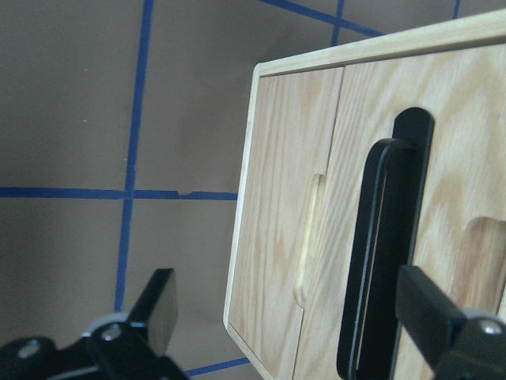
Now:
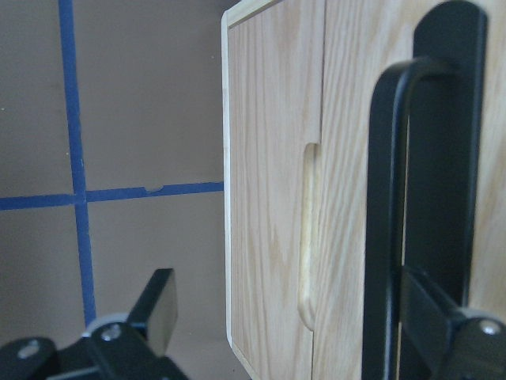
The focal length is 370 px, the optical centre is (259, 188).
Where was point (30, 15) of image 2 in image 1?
[115, 52]
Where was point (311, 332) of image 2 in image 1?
[302, 309]
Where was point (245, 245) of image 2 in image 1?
[252, 246]
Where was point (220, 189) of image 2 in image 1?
[235, 199]
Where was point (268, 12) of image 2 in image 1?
[296, 76]
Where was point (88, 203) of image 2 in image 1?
[134, 199]
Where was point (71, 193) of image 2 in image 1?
[123, 190]
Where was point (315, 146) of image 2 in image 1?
[321, 176]
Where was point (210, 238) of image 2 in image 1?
[221, 238]
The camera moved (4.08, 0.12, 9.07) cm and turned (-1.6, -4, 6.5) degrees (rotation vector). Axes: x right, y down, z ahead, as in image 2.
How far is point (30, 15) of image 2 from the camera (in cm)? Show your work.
Same point in image 1: (115, 52)
Lens distortion: small
With the camera's turn undone = (115, 52) rotated by (1.6, 4, -6.5) degrees = (128, 59)
Shift in x = 128 - 30 = 98 px
Pixels from centre = 128 - 259 = -131 px
Depth = (focal length * move right - pixels from centre * move ahead) / shift = (370 * 4.08 - (-131) * 9.07) / 98 = (1509.6 - (-1188.17)) / 98 = 2697.77 / 98 = 27.5 cm
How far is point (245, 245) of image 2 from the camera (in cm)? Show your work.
Same point in image 1: (252, 246)
Lens distortion: small
With the camera's turn undone = (252, 246) rotated by (1.6, 4, -6.5) degrees = (284, 235)
Shift in x = 284 - 245 = 39 px
Pixels from centre = 284 - 259 = 25 px
Depth = (focal length * move right - pixels from centre * move ahead) / shift = (370 * 4.08 - 25 * 9.07) / 39 = (1509.6 - 226.75) / 39 = 1282.85 / 39 = 32.9 cm
